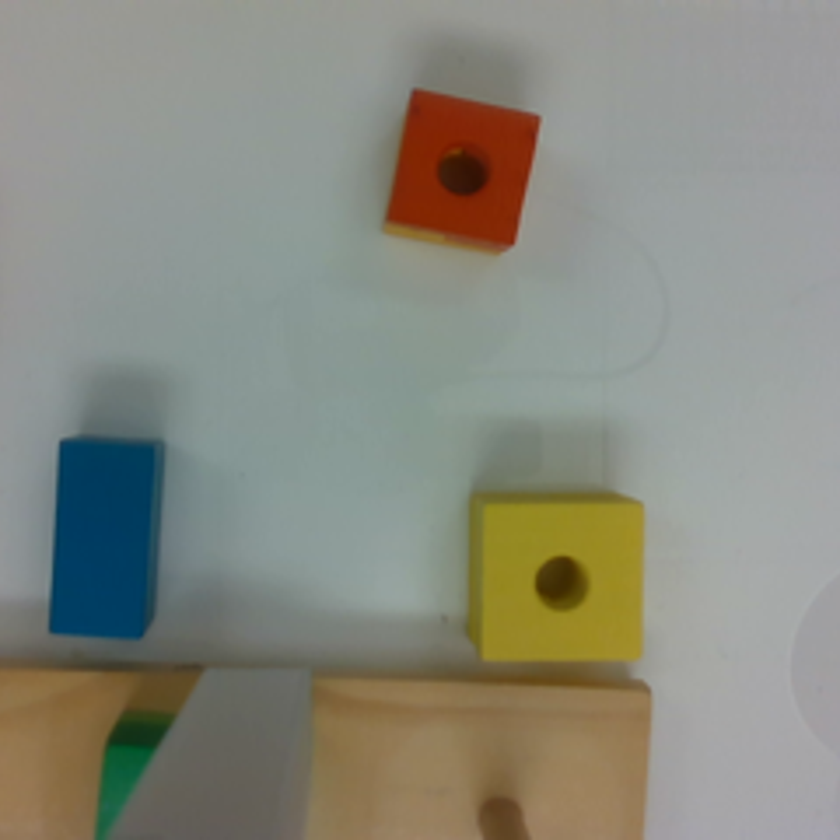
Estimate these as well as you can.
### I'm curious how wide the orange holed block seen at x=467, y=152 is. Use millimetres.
39 millimetres

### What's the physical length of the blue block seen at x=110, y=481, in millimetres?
60 millimetres

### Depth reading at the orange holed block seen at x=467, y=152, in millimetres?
334 millimetres

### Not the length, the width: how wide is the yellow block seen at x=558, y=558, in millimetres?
53 millimetres

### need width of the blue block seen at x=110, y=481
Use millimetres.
31 millimetres

